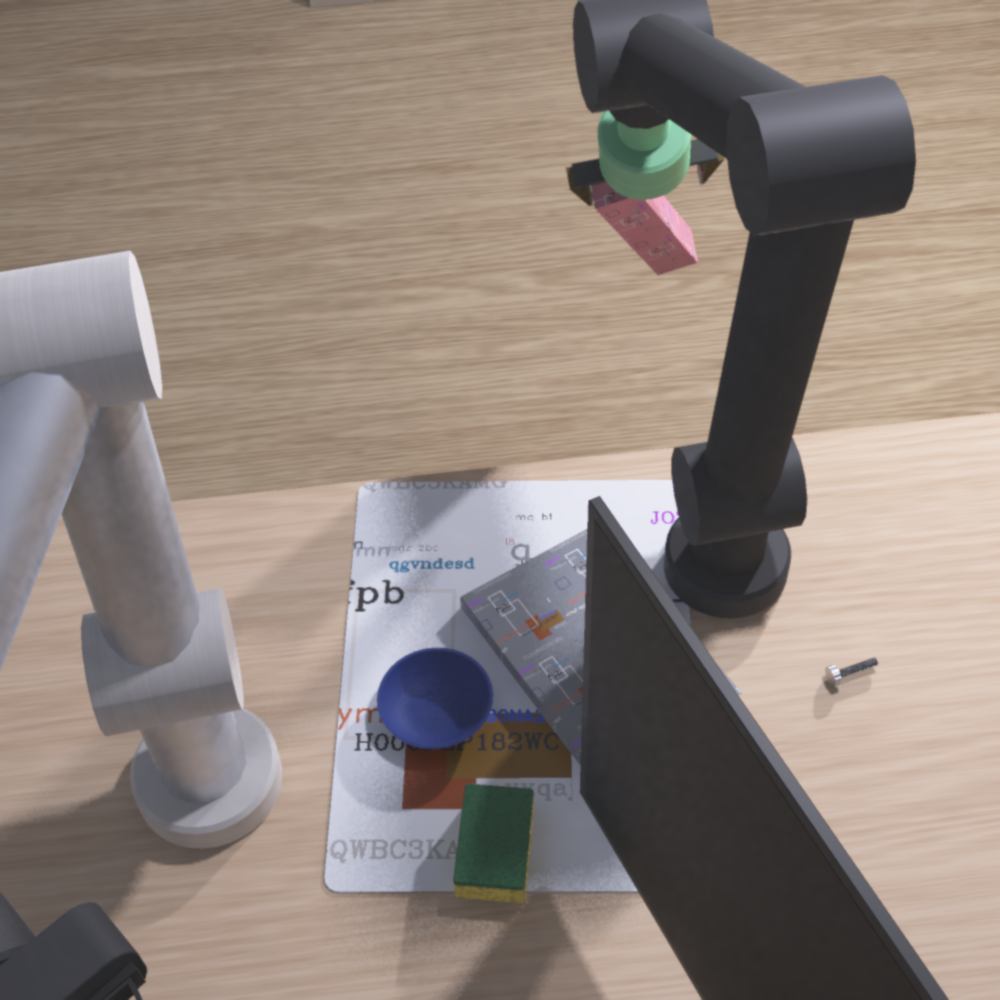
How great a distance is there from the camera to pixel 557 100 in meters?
3.097

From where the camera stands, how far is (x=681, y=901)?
102.7 cm

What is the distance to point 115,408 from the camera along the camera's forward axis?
3.145 ft

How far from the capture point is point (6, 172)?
300.6 cm

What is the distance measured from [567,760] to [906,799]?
284mm

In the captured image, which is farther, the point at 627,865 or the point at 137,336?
the point at 627,865

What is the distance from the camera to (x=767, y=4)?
3279 mm

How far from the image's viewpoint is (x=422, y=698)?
1335mm

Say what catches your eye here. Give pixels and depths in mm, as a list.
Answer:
- box (648, 228): 1504 mm
- bowl (434, 698): 1334 mm

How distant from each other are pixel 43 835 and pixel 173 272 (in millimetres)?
1712

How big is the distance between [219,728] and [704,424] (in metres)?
1.508

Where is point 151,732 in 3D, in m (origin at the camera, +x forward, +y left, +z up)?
(1.164, 0.266, -0.178)

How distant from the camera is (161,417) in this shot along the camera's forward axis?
8.522ft

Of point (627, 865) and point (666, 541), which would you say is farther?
point (666, 541)

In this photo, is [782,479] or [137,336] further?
[782,479]

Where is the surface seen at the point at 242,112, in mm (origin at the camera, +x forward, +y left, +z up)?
(3102, 524, 788)

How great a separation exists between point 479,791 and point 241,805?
0.195 metres

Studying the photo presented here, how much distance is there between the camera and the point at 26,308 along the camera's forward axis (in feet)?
2.976
